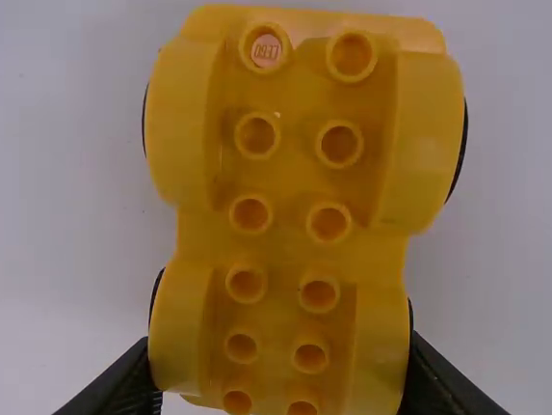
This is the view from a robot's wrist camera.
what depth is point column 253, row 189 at 0.078 metres
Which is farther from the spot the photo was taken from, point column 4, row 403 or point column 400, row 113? point column 4, row 403
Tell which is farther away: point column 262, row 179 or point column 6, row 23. point column 6, row 23
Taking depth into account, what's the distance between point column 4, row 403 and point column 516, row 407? 0.208 metres
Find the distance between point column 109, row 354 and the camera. 0.144 metres
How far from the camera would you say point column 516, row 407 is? 0.128 metres
